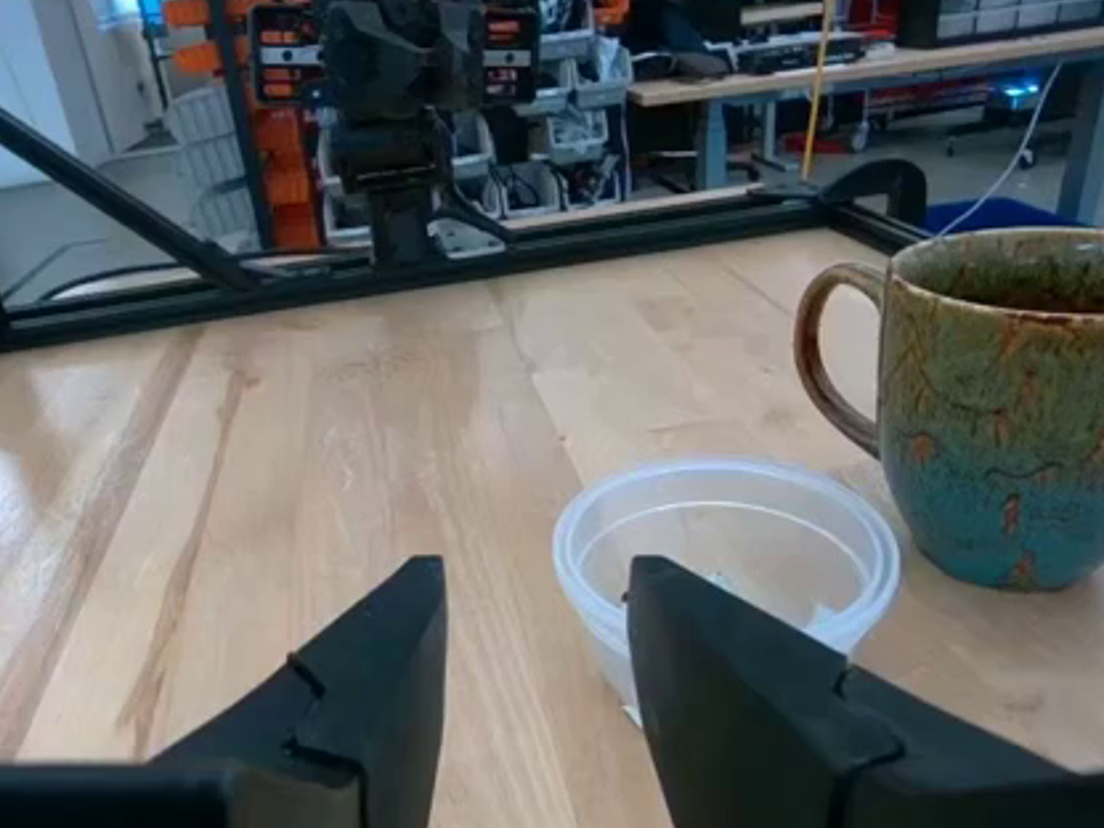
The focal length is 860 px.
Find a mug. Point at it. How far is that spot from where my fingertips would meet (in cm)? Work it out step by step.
Where the fingertips would meet: at (538, 590), depth ≈ 10.9 cm
Mug: at (1062, 330), depth ≈ 24.5 cm
Ahead = object depth - fingertip depth = 24.5 - 10.9 = 13.6 cm
Right of the fingertips ≈ 16.5 cm
Down from the fingertips ≈ -5.2 cm
Total distance = √(ahead² + right² + down²) = √(13.6² + 16.5² + (-5.2)²) = 22.0 cm
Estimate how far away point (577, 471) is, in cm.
42.2
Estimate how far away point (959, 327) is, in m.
0.264
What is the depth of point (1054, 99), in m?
3.644
